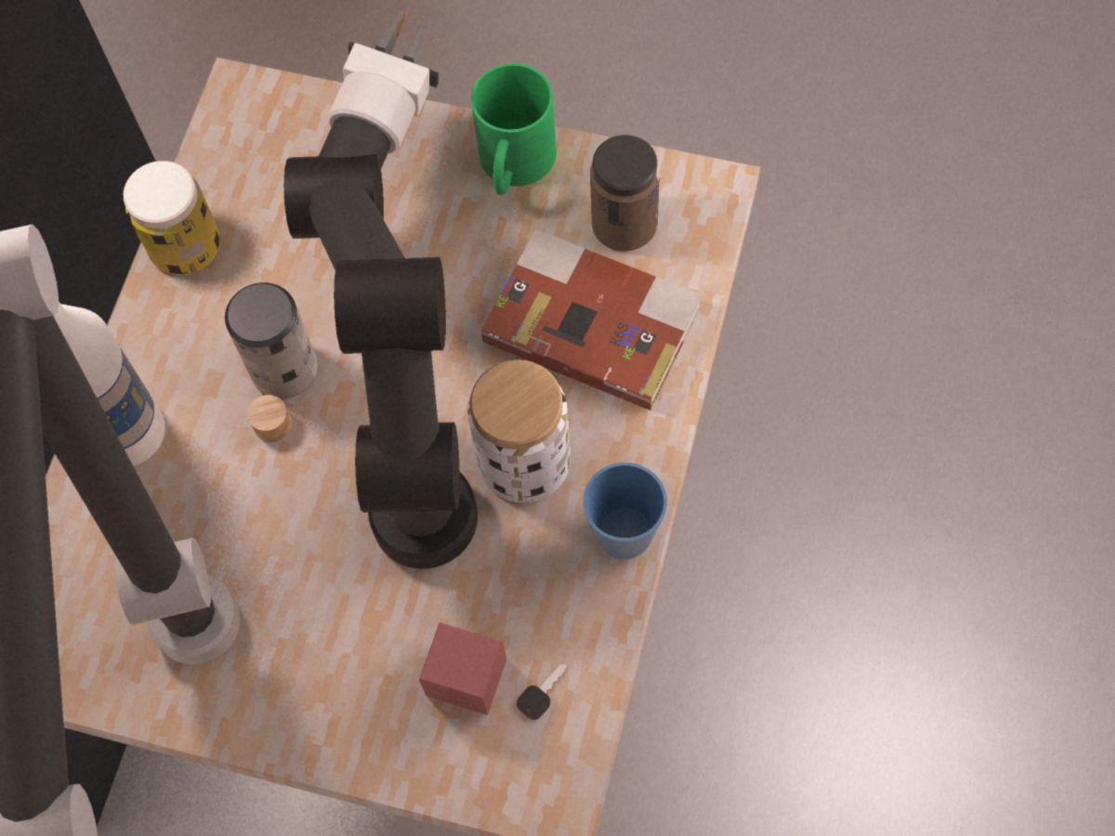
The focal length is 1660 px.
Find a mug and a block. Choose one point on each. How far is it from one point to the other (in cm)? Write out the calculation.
Mug: pixel (514, 108), depth ≈ 170.1 cm
Block: pixel (463, 668), depth ≈ 143.5 cm
Offset across the image ≈ 53.4 cm
Depth offset = 170.1 - 143.5 = 26.6 cm
Total distance = sqrt(offset across the image^2 + depth offset^2) = sqrt(53.4^2 + 26.6^2) = 59.7 cm
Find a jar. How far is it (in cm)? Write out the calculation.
Pixel: (171, 217)
Edge pixels: (145, 165), (198, 271)
Apparent size = sqrt((198 - 145)^2 + (271 - 165)^2) = 119 px
True size ≈ 11.9 cm
Depth = focal length * true size / apparent size = 1660 * 11.9 / 119 = 166.0 cm
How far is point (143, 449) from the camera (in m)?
1.569
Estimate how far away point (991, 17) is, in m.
2.865
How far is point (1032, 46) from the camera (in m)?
2.838
